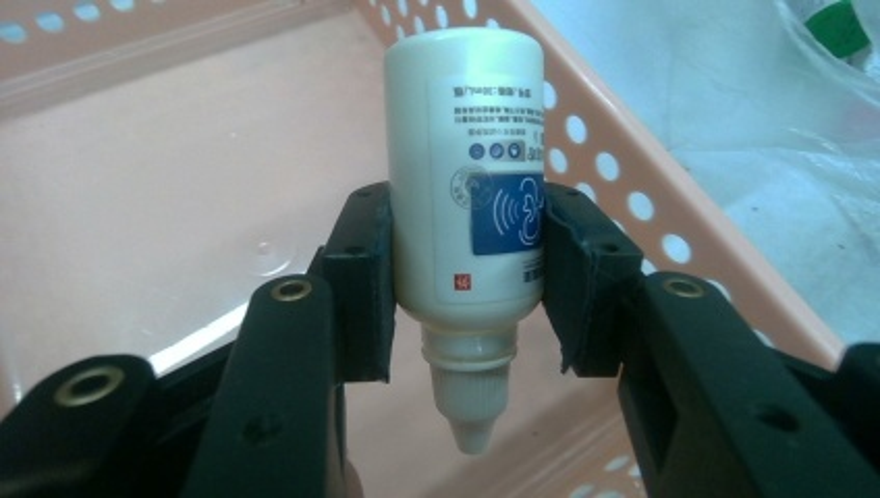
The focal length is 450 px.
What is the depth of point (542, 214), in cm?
8.2
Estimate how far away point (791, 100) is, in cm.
23.9
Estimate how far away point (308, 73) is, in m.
0.22
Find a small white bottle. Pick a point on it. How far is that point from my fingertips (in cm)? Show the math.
Where the fingertips would meet: at (460, 229), depth ≈ 10.8 cm
Small white bottle: at (465, 71), depth ≈ 7.2 cm
Forward = object depth - fingertip depth = 7.2 - 10.8 = -3.6 cm
Right of the fingertips ≈ -0.1 cm
Down from the fingertips ≈ -2.4 cm
Distance = sqrt(forward^2 + right^2 + down^2) = sqrt((-3.6)^2 + (-0.1)^2 + (-2.4)^2) = 4.3 cm
